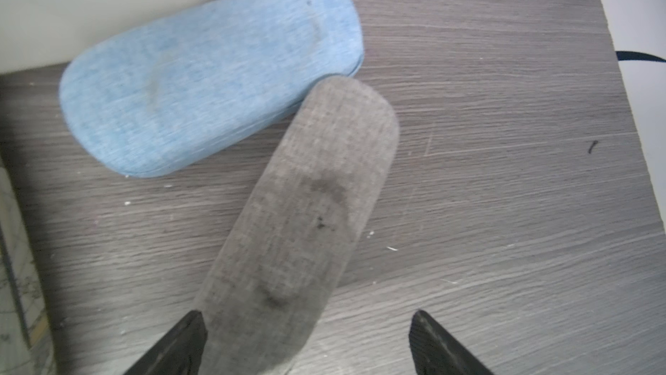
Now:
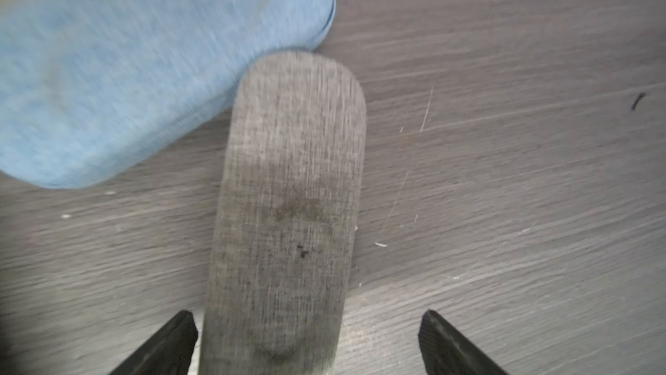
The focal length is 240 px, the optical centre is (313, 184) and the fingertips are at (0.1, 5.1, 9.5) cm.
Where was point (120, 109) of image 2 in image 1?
[199, 115]
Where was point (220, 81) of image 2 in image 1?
[276, 102]
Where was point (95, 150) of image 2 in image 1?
[173, 145]
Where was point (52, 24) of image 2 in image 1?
[159, 46]
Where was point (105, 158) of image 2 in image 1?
[178, 154]
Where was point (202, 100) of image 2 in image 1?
[260, 115]
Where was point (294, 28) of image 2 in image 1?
[334, 67]
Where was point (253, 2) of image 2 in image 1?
[306, 46]
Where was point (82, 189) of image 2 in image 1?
[146, 180]
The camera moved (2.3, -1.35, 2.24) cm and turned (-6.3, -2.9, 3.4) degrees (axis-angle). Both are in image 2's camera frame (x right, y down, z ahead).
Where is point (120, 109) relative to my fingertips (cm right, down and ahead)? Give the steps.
Match in image 1: (199, 115)
Lens distortion: small
Corrected for the turn = (199, 115) rotated by (6.3, 2.9, -3.4) degrees = (205, 94)
Disparity in x = 205 - 120 = 85 px
Pixels from centre = 205 - 313 = -108 px
Depth = (focal length · move right - pixels from centre · move ahead) / disparity = (240 · 2.3 - (-108) · 2.24) / 85 = (552 - (-241.92)) / 85 = 793.92 / 85 = 9.3 cm
Right of the camera ≈ -7.5 cm
Down from the camera ≈ -2.7 cm
Offset = (right, down, depth) - fingertips = (-7.5, -2.7, 9.3) - (0.1, 5.1, 9.5) = (-7.6, -7.8, -0.2) cm
Is that point where the fingertips would close? no
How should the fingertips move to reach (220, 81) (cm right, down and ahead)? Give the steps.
Match in image 1: (276, 102)
Lens distortion: small
Corrected for the turn = (276, 102) rotated by (6.3, 2.9, -3.4) degrees = (281, 74)
Disparity in x = 281 - 220 = 61 px
Pixels from centre = 281 - 313 = -32 px
Depth = (focal length · move right - pixels from centre · move ahead) / disparity = (240 · 2.3 - (-32) · 2.24) / 61 = (552 - (-71.68)) / 61 = 623.68 / 61 = 10.2 cm
Right of the camera ≈ -4.0 cm
Down from the camera ≈ -4.1 cm
Offset = (right, down, depth) - fingertips = (-4.0, -4.1, 10.2) - (0.1, 5.1, 9.5) = (-4.1, -9.2, 0.7) cm
Is that point where the fingertips would close? no
